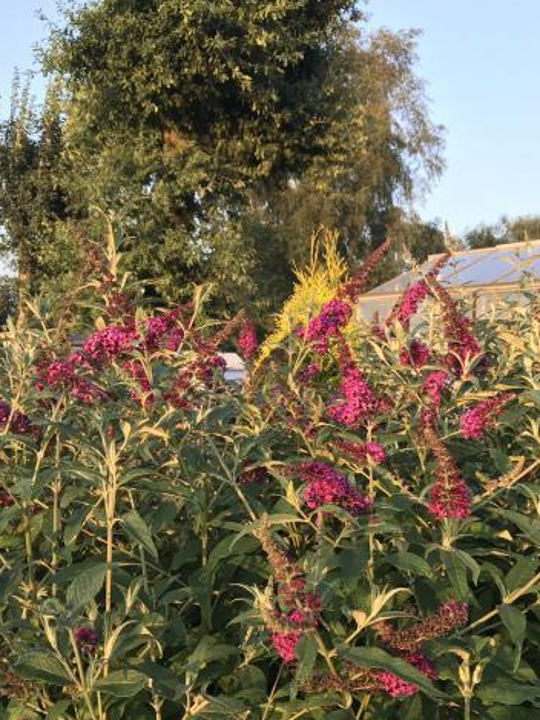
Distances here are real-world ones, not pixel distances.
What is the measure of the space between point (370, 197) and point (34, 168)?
15925 millimetres

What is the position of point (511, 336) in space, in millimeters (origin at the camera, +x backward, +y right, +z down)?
(-3401, 875, -83)

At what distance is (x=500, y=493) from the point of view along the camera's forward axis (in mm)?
2626

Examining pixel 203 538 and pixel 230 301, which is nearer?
pixel 203 538

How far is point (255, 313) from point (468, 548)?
1854cm

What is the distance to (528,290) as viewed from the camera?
437 centimetres

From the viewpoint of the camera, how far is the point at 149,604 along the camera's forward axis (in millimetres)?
2131

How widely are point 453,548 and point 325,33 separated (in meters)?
19.3

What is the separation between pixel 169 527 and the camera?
2.51 m

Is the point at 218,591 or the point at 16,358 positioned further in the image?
the point at 16,358

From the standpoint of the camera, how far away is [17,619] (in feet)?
5.93

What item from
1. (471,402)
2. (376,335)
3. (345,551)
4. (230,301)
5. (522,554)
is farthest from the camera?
(230,301)

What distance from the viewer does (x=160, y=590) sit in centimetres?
209

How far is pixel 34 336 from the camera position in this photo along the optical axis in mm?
3287

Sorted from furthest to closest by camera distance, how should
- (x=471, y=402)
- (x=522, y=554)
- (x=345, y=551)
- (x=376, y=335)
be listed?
(x=376, y=335)
(x=471, y=402)
(x=522, y=554)
(x=345, y=551)

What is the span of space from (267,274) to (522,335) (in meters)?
29.7

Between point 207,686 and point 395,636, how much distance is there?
0.57 meters

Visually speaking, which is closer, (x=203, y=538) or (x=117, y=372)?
(x=203, y=538)

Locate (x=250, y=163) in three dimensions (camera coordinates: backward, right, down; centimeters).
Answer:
(-2108, -43, -440)

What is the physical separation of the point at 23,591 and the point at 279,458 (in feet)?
3.50

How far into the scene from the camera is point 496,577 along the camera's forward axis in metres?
2.14

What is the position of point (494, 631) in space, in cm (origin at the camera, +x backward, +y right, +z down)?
(-244, 59, 71)

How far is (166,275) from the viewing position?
18.9m
